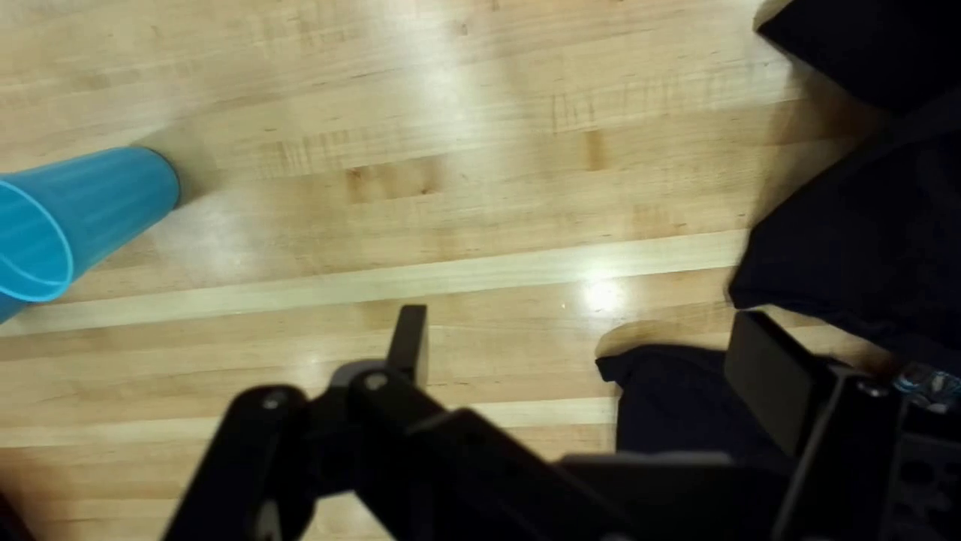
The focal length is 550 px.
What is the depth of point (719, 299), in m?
0.387
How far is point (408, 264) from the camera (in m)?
0.410
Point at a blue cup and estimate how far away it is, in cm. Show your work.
Location: (85, 201)
Edge pixels: (70, 159), (95, 264)
Apparent span = √((95 − 70)² + (264 − 159)²) = 108 px
Actual span ≈ 6.7 cm
Distance from the camera = focal length × actual span / apparent span = 550 × 6.7 / 108 = 34.1 cm
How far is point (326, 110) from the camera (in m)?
0.366
